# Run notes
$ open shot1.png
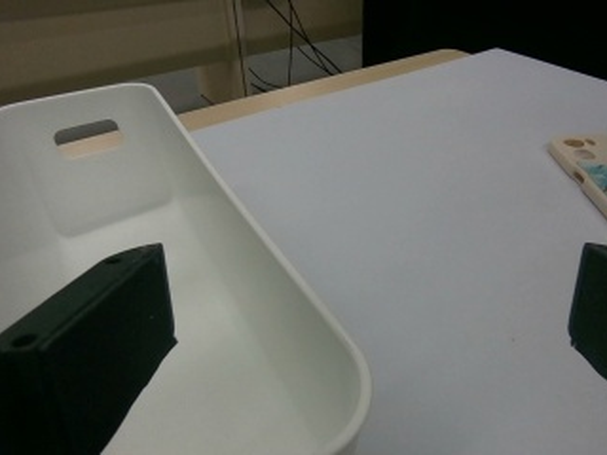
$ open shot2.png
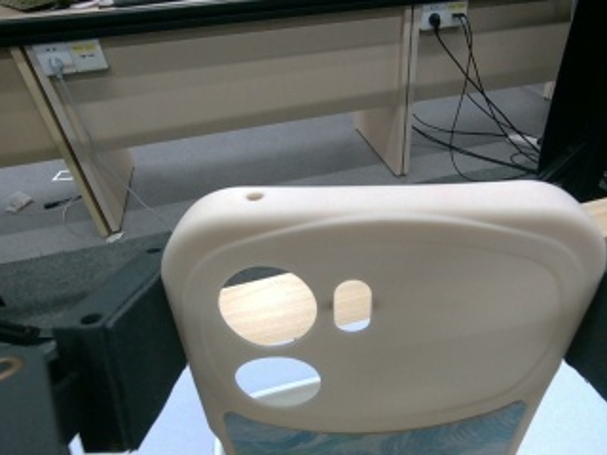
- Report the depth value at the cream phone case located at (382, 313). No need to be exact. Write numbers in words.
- Three inches
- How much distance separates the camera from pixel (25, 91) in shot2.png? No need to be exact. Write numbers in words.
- Fifty inches
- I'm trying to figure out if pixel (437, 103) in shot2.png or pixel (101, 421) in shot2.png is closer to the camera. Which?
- Pixel (101, 421) in shot2.png
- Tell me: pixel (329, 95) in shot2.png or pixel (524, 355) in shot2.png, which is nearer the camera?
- Pixel (524, 355) in shot2.png
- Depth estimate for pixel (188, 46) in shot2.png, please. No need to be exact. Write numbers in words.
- Fifty-two inches
